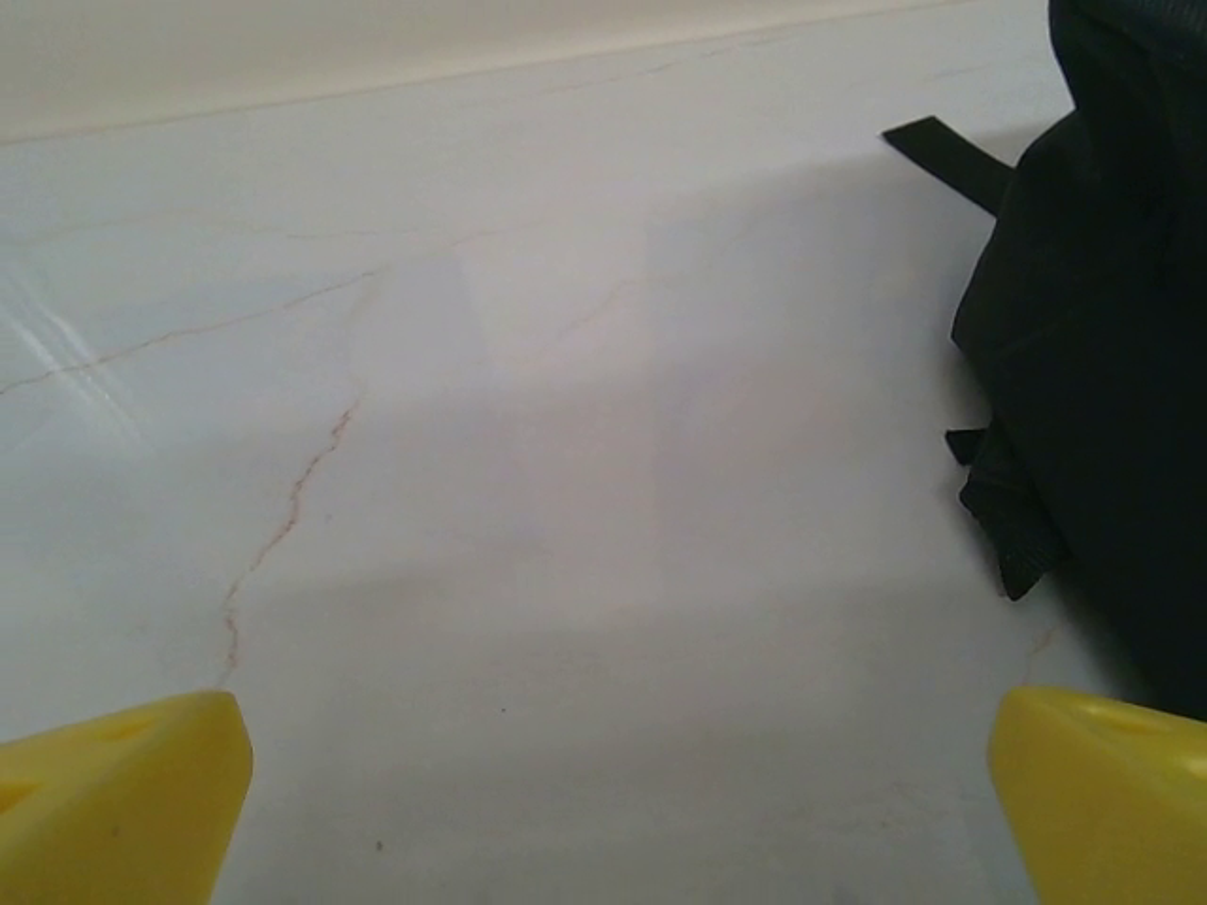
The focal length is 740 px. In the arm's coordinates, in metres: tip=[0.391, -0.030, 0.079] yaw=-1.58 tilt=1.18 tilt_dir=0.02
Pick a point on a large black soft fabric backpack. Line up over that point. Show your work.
Large black soft fabric backpack: at (1079, 330)
Spot straight below the gripper: (640, 855)
Error right in the picture ≈ 0.096 m
Error up in the picture ≈ 0.084 m
Picture right, in the arm's axes = (cos(yaw), sin(yaw)) = (cos(-1.58), sin(-1.58)) = (-0.009, -1.000)
Picture up, in the arm's axes = (-sin(yaw), cos(yaw)) = (1.000, -0.009)
Move = error right * picture right + error up * picture up = 0.096 * (-0.009, -1.000) + 0.084 * (1.000, -0.009) = (0.083, -0.097) m
Goal = tip + move = (0.391, -0.030) + (0.083, -0.097) = (0.474, -0.127) m
Distance to move = sqrt(0.083^2 + (-0.097)^2) = 0.128 m
Lined up to begin with (within 0.02 m)? 0.128 >= 0.02, so no
